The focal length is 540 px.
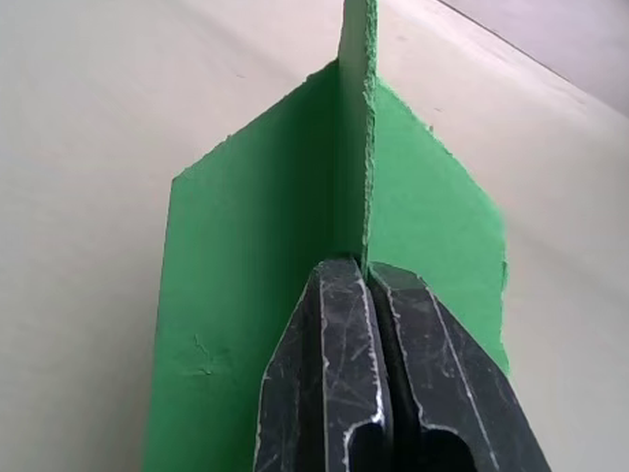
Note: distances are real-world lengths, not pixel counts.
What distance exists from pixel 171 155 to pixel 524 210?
11.8cm

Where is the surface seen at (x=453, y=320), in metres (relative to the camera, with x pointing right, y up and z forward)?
(0.019, -0.012, 0.073)

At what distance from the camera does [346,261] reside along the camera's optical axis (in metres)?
0.098

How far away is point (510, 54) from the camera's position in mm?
189

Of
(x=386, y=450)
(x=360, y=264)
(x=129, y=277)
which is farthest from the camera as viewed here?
(x=129, y=277)

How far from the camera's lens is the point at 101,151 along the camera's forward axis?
0.568 ft

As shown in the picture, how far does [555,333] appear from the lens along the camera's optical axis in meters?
0.169

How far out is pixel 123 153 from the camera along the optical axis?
0.568ft

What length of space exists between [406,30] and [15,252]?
0.149m

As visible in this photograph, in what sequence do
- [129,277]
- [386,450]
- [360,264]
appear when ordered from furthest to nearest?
[129,277] → [360,264] → [386,450]

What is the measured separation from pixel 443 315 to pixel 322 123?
0.063 meters

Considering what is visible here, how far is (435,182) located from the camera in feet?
0.424

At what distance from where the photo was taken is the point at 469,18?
7.53 inches

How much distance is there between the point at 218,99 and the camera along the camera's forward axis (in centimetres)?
17.8

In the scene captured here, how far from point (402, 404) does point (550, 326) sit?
12.6cm

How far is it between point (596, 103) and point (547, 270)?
6.6 cm

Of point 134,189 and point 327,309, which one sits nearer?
point 327,309

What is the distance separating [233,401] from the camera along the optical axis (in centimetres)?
10.5

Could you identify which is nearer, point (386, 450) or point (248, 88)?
point (386, 450)

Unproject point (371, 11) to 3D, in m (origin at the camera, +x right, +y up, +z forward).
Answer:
(0.010, 0.041, 0.095)

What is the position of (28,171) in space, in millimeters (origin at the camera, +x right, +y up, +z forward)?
(-91, 21, 171)

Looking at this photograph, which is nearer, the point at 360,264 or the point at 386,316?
the point at 386,316

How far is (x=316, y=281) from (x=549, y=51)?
0.514 ft
